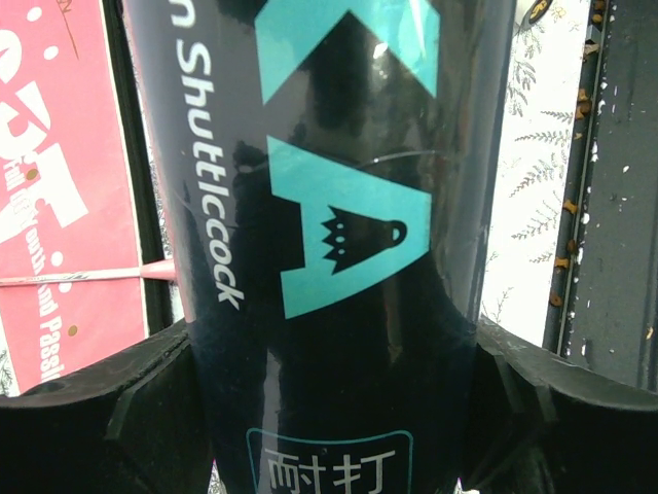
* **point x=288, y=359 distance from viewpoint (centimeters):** 7.4
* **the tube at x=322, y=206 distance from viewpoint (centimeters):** 6.3
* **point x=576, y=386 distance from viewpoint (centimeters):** 7.4
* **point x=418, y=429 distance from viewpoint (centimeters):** 8.3
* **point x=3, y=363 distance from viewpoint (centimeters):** 36.7
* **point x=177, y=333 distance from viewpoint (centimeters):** 10.6
